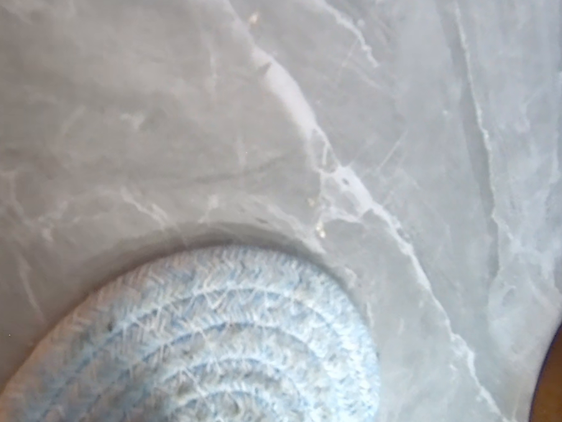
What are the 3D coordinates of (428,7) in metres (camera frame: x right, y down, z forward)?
(0.034, -0.047, 0.121)

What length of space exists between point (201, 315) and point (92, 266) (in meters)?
0.03

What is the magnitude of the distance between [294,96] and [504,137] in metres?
0.07

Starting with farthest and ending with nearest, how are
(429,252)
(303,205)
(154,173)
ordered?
1. (429,252)
2. (303,205)
3. (154,173)

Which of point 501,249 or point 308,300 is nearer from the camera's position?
point 308,300

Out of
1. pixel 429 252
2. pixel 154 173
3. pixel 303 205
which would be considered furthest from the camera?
pixel 429 252

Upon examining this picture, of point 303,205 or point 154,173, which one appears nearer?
point 154,173

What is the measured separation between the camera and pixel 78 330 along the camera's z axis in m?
0.08

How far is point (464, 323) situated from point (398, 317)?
0.03 m

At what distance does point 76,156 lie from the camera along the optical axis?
0.247 feet

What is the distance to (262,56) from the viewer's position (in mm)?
96

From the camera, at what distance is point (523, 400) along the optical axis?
0.18 meters

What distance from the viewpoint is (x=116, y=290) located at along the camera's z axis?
8.3cm

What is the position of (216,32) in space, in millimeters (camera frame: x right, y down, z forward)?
(-14, -35, 89)

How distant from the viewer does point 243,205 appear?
9.9cm

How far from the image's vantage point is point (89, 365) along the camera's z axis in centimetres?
8.0

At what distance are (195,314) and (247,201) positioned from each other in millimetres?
27

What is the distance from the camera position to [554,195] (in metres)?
0.17

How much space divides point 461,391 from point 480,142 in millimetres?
77

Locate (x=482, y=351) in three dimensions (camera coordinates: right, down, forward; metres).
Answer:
(0.064, 0.045, 0.162)

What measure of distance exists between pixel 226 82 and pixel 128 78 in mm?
22

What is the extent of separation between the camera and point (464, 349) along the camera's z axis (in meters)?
0.16

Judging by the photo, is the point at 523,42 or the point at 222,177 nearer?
the point at 222,177
